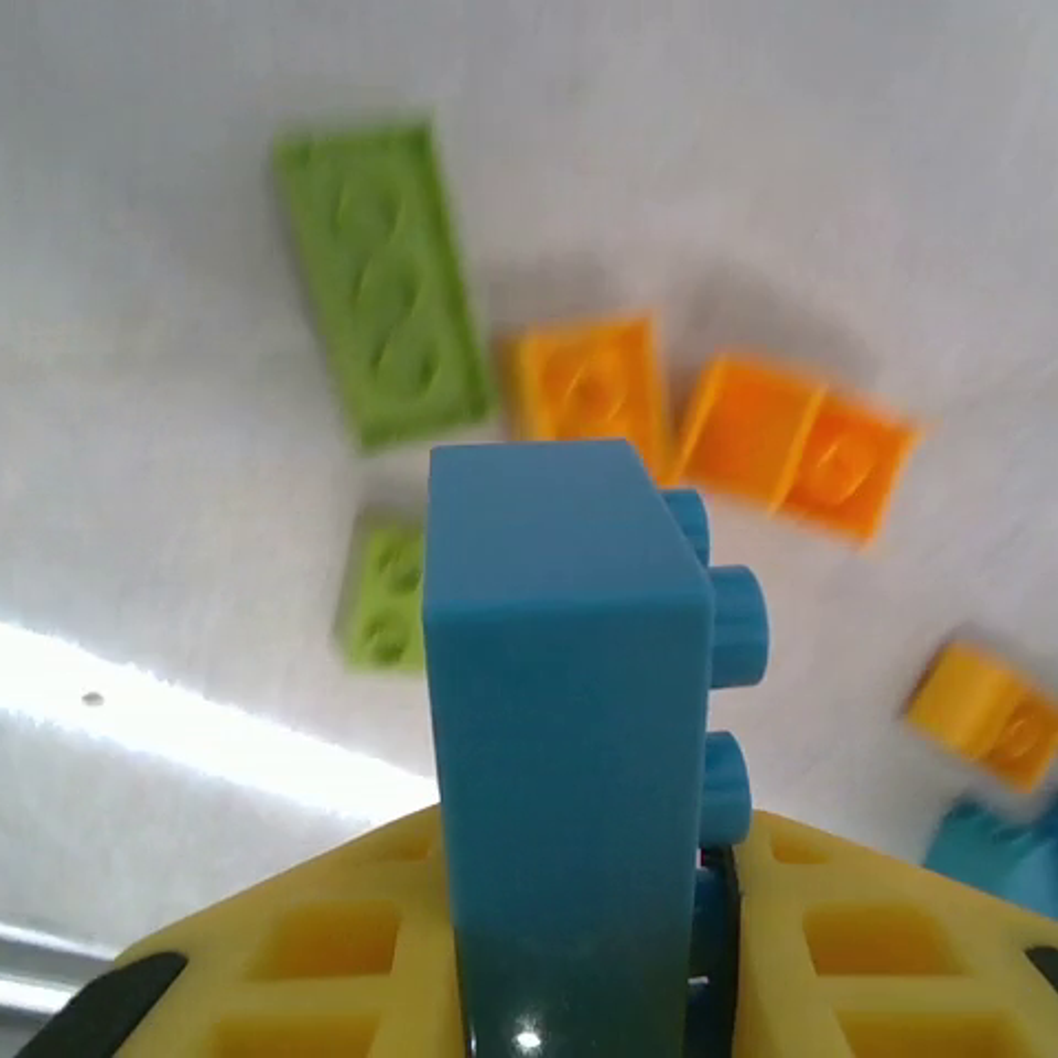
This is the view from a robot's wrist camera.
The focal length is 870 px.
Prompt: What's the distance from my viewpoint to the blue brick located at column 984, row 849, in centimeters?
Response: 28.9

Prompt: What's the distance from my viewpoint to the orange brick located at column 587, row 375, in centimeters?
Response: 19.0

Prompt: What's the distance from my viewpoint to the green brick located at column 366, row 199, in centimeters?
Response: 17.3

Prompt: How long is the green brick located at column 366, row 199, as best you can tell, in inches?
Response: 2.4

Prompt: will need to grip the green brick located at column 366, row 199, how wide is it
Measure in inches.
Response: 1.2

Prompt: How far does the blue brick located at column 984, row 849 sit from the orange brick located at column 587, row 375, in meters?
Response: 0.217

